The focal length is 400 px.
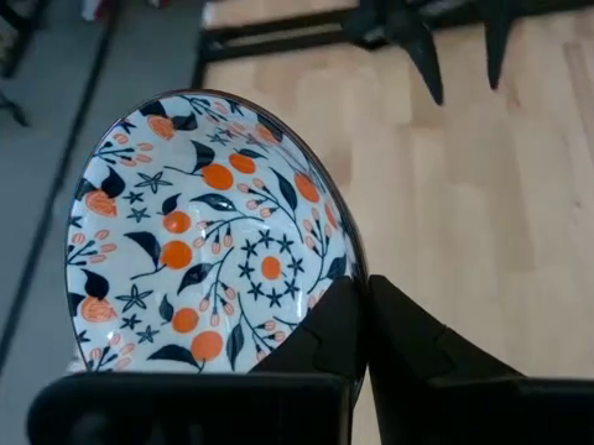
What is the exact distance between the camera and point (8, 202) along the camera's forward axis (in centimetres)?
194.2

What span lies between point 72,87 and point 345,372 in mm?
2563

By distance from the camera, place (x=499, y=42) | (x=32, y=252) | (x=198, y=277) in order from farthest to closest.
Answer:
1. (x=32, y=252)
2. (x=499, y=42)
3. (x=198, y=277)

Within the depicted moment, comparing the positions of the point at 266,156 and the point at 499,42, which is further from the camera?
the point at 499,42

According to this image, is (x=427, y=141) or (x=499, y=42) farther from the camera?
(x=427, y=141)

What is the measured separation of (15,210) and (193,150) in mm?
2166

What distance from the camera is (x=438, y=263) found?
0.524 m

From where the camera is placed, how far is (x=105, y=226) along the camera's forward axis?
16.3 centimetres

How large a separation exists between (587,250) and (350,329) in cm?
53.9

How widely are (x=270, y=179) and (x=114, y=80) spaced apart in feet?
7.571

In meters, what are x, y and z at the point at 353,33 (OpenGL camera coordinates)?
(0.103, 0.342, -0.723)

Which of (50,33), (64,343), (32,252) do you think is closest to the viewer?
(64,343)

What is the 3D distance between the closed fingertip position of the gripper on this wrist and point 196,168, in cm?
8.2

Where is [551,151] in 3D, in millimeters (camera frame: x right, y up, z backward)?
(360, 101, -548)

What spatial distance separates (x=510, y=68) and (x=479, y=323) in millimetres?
414

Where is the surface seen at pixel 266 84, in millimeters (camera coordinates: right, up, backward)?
(-55, 254, -744)

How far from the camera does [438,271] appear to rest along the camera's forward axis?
20.49 inches

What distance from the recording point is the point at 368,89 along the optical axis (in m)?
0.678

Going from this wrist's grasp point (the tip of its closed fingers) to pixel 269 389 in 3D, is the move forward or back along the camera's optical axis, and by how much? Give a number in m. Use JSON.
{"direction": "back", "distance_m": 0.074}

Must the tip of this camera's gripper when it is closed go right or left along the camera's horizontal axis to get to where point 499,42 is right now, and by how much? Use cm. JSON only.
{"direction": "right", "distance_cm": 15.1}

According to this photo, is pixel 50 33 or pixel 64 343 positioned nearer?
pixel 64 343

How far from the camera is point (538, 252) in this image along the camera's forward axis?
49.5 cm

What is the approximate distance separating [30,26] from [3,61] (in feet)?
1.061

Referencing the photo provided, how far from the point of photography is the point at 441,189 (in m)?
0.567

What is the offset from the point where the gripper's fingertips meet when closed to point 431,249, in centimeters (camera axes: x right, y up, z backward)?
(16.7, -1.6, -42.6)

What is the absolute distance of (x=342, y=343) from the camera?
0.069 m

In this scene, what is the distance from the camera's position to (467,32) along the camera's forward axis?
0.677 meters
